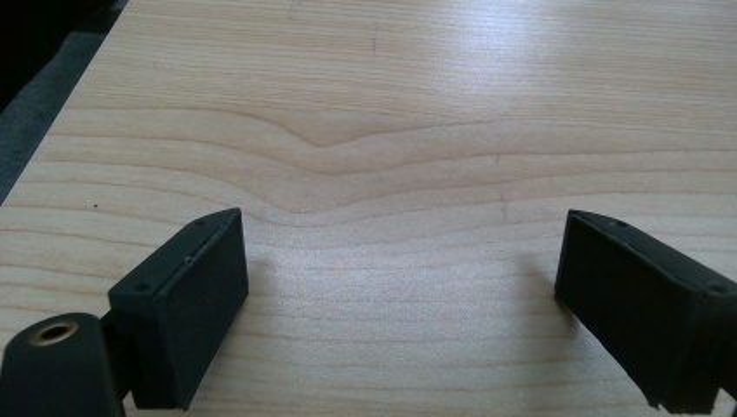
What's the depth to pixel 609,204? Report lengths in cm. 11.6 cm
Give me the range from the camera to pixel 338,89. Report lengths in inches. 5.4 in
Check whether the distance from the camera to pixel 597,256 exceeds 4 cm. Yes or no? Yes
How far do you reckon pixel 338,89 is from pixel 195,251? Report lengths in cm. 8.7 cm
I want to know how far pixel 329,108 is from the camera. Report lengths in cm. 13.3 cm
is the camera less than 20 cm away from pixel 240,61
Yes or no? Yes
